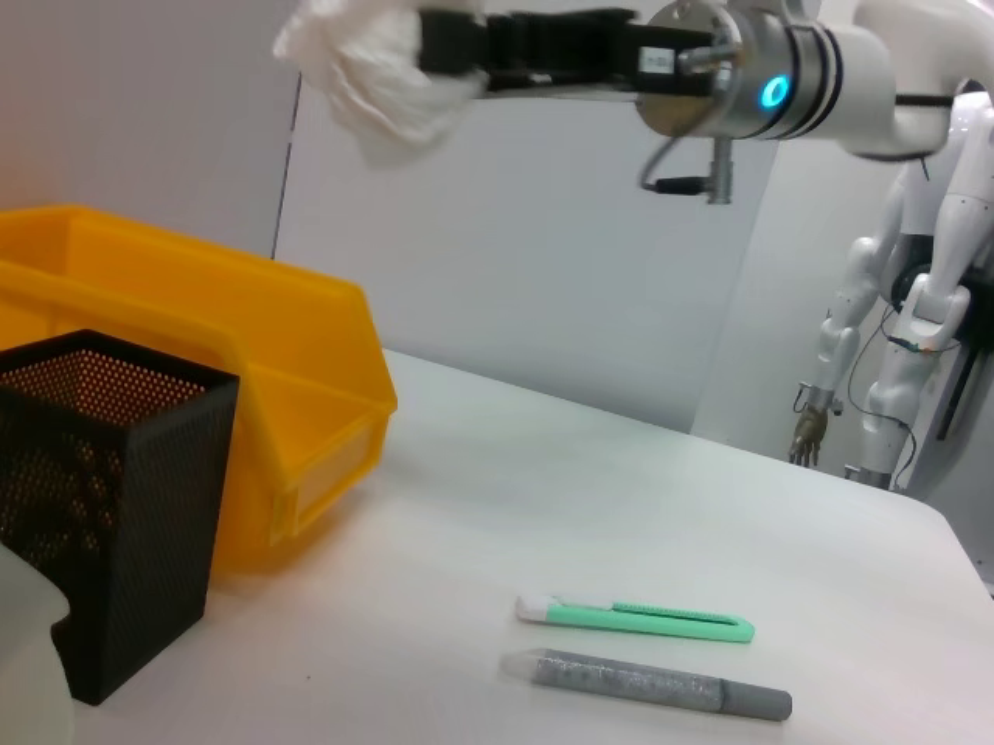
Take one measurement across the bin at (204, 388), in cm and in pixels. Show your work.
Physical size ≈ 13.4 cm
Edge pixels: (118, 340), (118, 686)
Size in pixels = 686 - 340 = 346 px
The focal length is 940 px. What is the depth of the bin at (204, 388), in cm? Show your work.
Distance = focal length · physical size / size in pixels = 940 · 13.4 / 346 = 36.4 cm
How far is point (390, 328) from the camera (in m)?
0.86
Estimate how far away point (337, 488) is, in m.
0.48
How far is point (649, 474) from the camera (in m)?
0.70
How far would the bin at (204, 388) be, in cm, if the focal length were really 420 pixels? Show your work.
Distance = focal length · physical size / size in pixels = 420 · 13.4 / 346 = 16.3 cm
